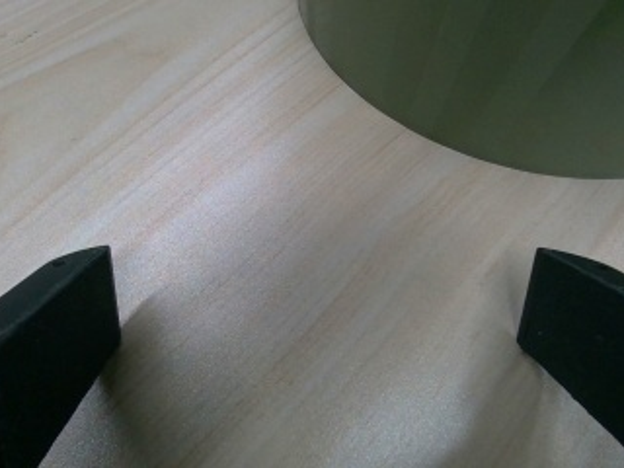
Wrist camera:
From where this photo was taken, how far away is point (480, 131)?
~11.4 cm
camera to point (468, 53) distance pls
~9.6 cm
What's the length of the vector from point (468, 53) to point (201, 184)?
~7.2 cm
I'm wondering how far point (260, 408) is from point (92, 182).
~7.5 cm
